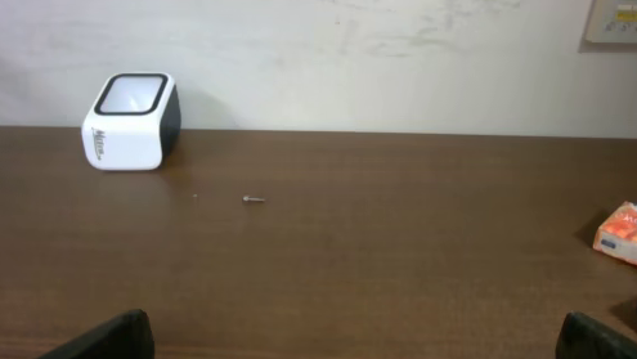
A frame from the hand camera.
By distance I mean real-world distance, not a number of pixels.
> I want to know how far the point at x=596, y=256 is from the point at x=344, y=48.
39.7 centimeters
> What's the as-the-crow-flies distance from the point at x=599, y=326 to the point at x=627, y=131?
68.2 centimeters
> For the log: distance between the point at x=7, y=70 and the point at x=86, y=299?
45.8 centimeters
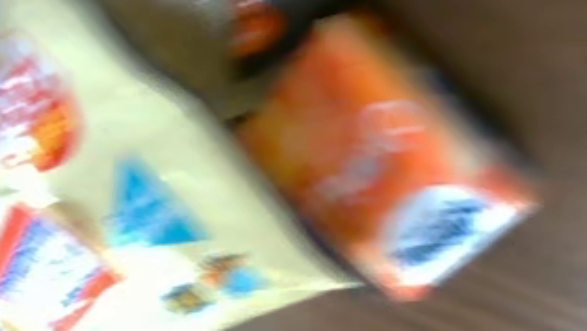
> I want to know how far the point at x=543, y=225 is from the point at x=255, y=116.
9.5 centimeters
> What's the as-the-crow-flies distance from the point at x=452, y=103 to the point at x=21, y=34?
12.5 centimeters
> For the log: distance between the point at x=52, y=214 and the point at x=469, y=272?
14.1 centimeters
